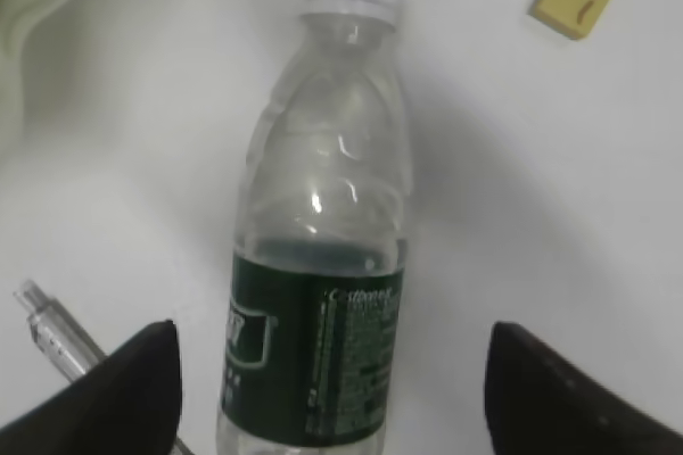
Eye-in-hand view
Would rotating the camera to the right push the pen located at (63, 342) further from the centre of view?
A) yes B) no
A
Pulling the pen located at (63, 342) toward the side edge of the photo it's farthest from: left or right?
A) left B) right
B
